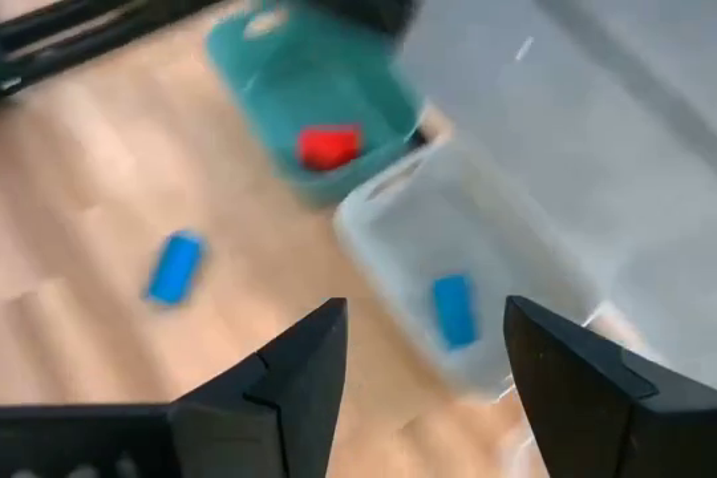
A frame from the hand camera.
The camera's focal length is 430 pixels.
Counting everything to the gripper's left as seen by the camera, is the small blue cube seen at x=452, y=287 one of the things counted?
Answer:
no
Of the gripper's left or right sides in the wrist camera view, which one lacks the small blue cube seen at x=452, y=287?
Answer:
left
